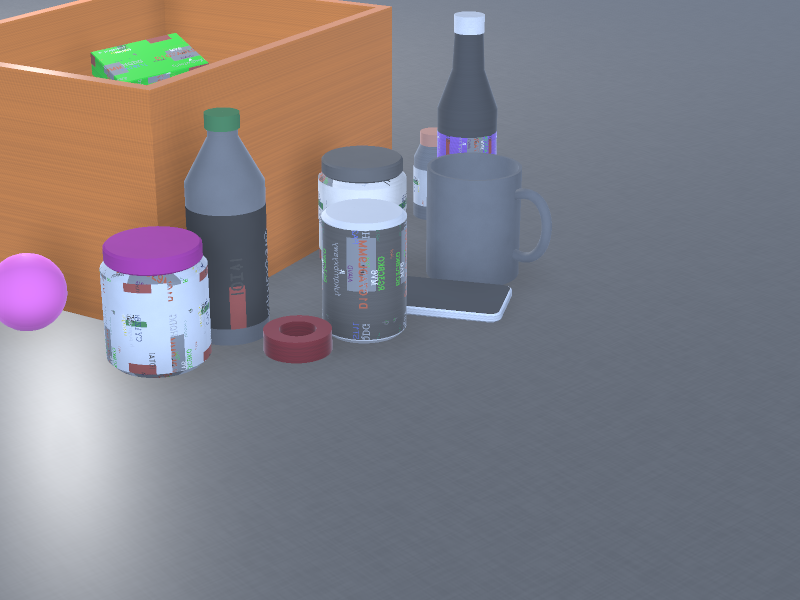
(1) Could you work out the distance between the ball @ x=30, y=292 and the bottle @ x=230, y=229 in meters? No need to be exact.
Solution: approximately 0.2 m
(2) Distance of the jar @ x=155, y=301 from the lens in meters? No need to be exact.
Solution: approximately 1.2 m
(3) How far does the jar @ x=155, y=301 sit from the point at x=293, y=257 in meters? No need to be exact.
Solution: approximately 0.3 m
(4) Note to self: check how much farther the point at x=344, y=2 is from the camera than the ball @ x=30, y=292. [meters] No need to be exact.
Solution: approximately 0.3 m
